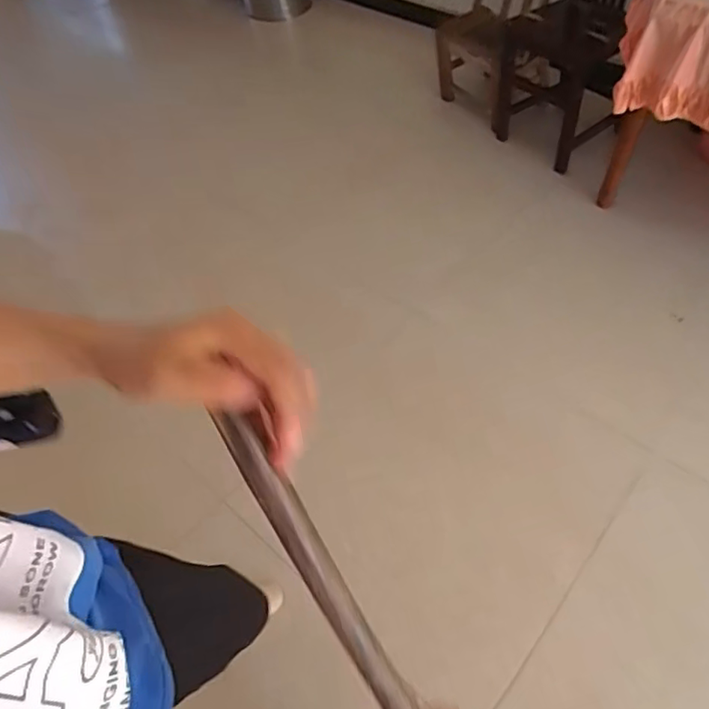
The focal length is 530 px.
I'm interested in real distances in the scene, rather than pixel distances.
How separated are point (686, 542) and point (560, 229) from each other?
116.4 centimetres

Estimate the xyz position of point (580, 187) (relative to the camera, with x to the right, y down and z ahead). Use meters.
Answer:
(0.854, -0.624, 1.895)

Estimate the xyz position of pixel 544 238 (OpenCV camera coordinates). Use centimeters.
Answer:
(73.6, -44.3, 195.6)

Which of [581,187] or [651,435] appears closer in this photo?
[651,435]

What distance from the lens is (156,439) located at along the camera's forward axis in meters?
1.311

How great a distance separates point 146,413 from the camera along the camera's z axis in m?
1.298

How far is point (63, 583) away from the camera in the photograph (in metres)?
0.385

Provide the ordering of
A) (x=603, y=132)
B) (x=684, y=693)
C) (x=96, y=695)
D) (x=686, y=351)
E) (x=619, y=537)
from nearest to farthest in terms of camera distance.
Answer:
(x=96, y=695)
(x=684, y=693)
(x=619, y=537)
(x=686, y=351)
(x=603, y=132)

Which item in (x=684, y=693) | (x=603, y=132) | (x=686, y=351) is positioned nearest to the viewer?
(x=684, y=693)

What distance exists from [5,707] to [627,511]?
1.362 meters

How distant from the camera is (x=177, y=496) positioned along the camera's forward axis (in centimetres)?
131.2

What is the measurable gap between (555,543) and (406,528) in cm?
39.4

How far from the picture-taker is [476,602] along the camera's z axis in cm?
133.5

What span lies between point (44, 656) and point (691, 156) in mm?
1876

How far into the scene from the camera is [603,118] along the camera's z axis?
69.02 inches

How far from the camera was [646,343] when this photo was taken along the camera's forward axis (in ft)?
5.023

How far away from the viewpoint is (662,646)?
3.815 ft

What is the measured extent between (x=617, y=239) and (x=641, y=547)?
1024 mm

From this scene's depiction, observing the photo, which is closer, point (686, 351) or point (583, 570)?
point (583, 570)

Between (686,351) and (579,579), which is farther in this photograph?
(686,351)

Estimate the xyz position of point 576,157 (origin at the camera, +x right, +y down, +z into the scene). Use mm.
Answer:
(833, -733, 1886)

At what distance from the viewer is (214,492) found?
52.06 inches

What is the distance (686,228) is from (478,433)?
38.13 inches
